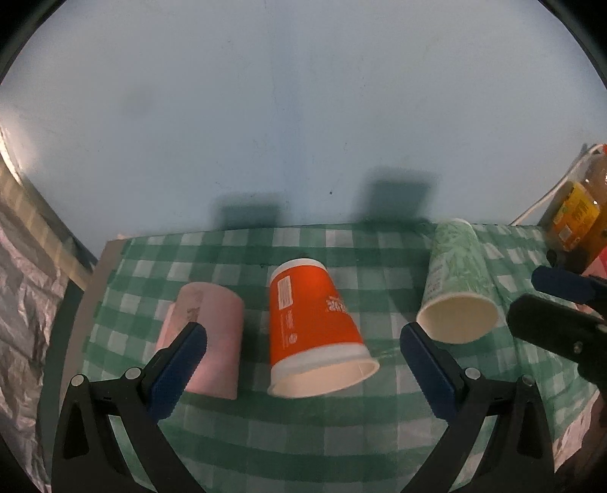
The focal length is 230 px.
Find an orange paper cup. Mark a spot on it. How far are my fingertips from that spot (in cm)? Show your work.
Where the fingertips would meet: at (301, 316), depth ≈ 13.1 cm
Orange paper cup: at (315, 334), depth ≈ 15.2 cm
Ahead = object depth − fingertip depth = 15.2 − 13.1 = 2.1 cm
Right of the fingertips ≈ 0.9 cm
Down from the fingertips ≈ 1.9 cm
Total distance = √(ahead² + right² + down²) = √(2.1² + 0.9² + 1.9²) = 3.0 cm
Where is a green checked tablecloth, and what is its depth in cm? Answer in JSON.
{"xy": [304, 436], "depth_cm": 16.4}
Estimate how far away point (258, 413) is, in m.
0.179
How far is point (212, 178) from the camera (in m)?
0.261
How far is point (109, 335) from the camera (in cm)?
21.9
